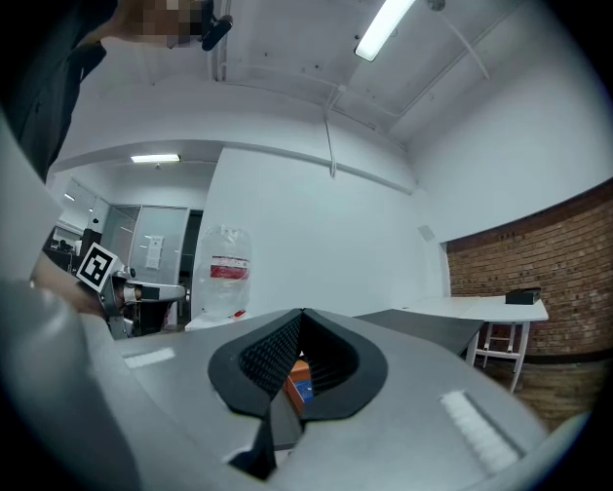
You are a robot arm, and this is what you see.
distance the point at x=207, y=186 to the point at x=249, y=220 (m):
2.44
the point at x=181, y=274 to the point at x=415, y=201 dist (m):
3.91
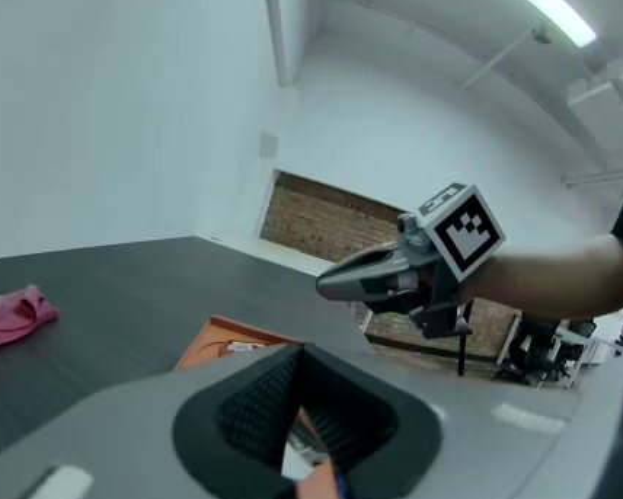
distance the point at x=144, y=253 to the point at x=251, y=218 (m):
1.18
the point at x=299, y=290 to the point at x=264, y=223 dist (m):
1.26
